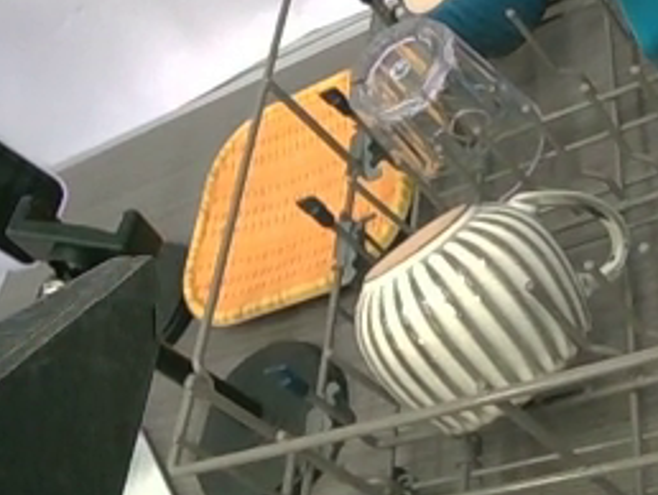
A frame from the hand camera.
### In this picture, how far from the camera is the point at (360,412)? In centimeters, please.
59.8

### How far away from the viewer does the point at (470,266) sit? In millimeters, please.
405

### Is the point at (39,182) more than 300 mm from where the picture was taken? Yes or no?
Yes

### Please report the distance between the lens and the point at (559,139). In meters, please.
0.585

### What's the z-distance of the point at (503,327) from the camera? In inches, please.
15.8

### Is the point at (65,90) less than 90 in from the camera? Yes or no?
Yes

